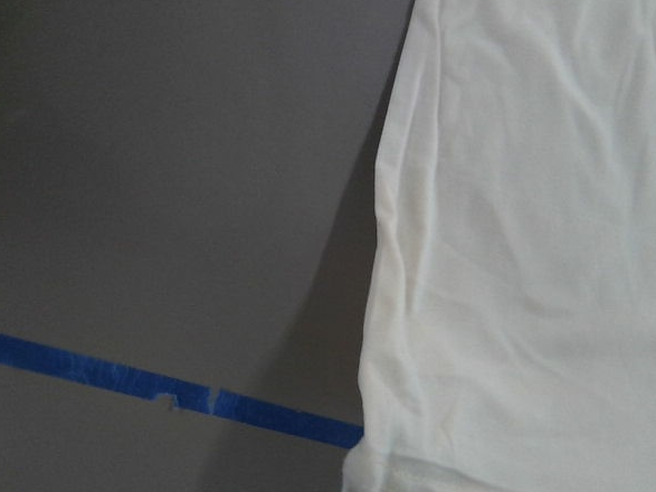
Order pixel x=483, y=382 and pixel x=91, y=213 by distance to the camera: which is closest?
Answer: pixel x=91, y=213
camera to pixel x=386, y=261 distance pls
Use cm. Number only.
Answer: 20.1
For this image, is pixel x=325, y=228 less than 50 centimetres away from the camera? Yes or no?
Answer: Yes
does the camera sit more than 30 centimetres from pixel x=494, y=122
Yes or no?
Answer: No
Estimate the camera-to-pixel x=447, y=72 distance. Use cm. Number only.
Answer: 20.1
